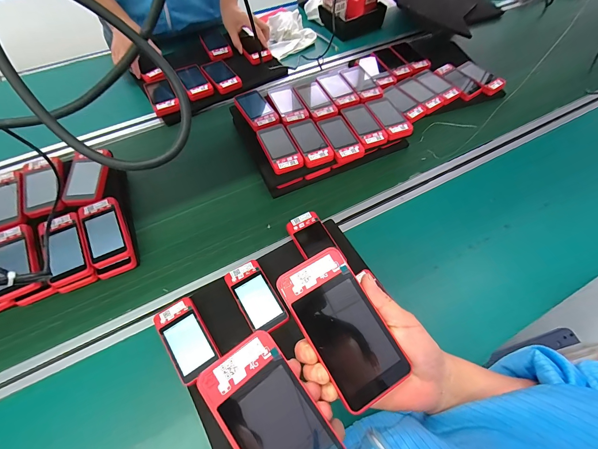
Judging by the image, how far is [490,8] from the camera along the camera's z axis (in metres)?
0.920

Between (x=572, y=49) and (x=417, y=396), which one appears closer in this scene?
(x=417, y=396)

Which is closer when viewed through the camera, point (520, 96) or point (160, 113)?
point (160, 113)

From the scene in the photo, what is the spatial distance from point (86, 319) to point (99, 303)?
3.3 cm

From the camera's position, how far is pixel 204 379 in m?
0.209

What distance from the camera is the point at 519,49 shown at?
1096mm

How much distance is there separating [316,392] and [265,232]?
0.372m

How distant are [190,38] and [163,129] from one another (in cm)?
32.0

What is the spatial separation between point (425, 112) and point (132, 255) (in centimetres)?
69.3

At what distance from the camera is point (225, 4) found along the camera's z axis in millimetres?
754

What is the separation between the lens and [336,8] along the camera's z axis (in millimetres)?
836

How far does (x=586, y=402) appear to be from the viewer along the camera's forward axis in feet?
0.834

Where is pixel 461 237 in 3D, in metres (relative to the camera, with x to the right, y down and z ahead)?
(0.575, 0.046, 1.034)

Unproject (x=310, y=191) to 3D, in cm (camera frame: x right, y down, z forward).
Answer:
(2.6, -7.2, 64.5)

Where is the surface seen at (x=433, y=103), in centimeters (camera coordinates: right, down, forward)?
(32.4, -29.2, 70.8)

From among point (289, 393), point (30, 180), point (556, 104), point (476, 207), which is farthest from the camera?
point (476, 207)

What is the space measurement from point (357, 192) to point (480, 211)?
58.1 cm

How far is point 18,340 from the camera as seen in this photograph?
0.483m

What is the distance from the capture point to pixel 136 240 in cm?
55.2

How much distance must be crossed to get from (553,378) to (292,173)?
0.479 metres

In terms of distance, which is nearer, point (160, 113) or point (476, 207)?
point (160, 113)

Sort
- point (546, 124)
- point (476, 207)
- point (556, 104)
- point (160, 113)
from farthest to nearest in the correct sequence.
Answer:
point (476, 207)
point (546, 124)
point (556, 104)
point (160, 113)

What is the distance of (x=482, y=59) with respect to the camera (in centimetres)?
119.2
